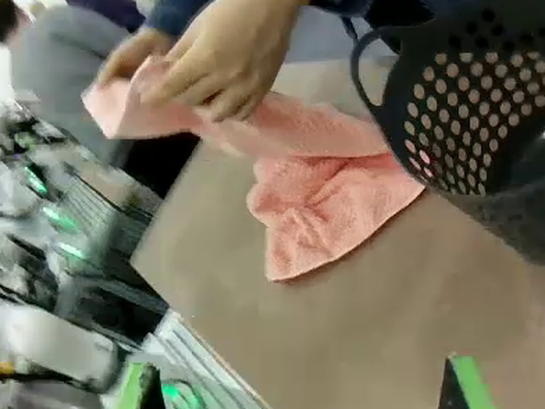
How far from the camera would you say the spot at pixel (499, 155) is? Answer: 53.7 centimeters
Checking: how far is the spot at pixel (512, 394) from my camera right now? Answer: 43.2 centimeters
Which object, the spot at pixel (277, 223) or the spot at pixel (84, 194), has more distance to the camera? Answer: the spot at pixel (84, 194)
